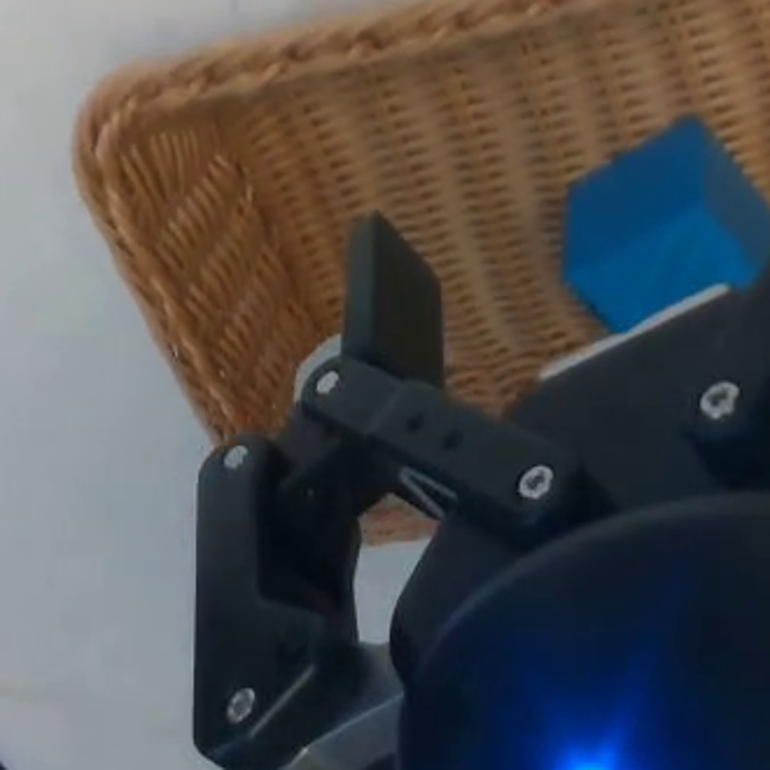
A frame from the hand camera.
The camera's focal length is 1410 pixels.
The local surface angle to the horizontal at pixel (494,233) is 2 deg.
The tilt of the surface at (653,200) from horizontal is 88 deg.
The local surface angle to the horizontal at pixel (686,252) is 14 deg.
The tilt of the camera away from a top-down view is 41 deg.
